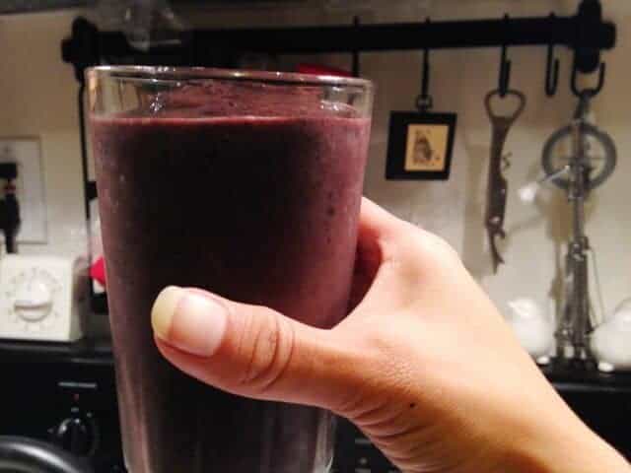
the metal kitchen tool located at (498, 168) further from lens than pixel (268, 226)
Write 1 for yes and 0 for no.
1

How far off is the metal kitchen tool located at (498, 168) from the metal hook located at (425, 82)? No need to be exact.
109 mm

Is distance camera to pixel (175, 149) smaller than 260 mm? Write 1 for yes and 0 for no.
0

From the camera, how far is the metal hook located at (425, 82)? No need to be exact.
930 mm

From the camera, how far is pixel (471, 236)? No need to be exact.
961 mm

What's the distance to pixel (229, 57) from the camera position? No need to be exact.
939 mm

